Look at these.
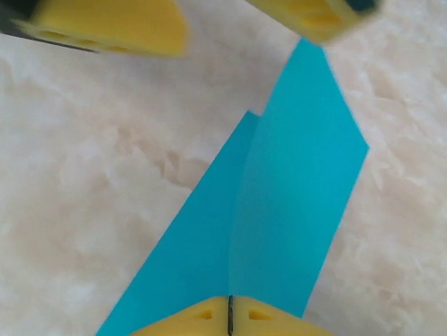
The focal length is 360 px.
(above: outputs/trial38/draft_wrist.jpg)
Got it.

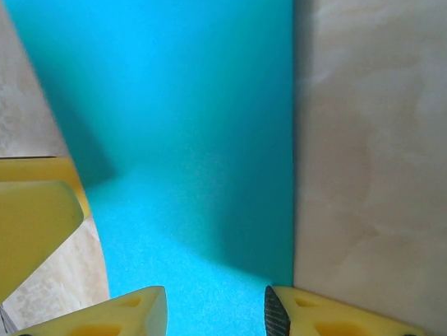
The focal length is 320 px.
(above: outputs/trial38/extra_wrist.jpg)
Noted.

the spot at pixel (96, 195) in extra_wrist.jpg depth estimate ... 14.5 cm
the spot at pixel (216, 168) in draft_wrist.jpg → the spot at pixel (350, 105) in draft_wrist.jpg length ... 13.5 cm
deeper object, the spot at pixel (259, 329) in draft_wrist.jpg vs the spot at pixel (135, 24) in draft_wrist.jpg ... the spot at pixel (135, 24) in draft_wrist.jpg
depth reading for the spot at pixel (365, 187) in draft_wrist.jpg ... 26.5 cm
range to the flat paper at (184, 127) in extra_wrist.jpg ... 9.9 cm
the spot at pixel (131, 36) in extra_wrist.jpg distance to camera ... 10.3 cm
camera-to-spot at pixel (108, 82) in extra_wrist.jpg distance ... 11.8 cm
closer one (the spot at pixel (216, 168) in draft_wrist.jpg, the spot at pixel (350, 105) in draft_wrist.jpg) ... the spot at pixel (216, 168) in draft_wrist.jpg
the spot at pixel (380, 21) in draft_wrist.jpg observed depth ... 35.6 cm
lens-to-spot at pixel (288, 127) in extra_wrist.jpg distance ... 7.7 cm
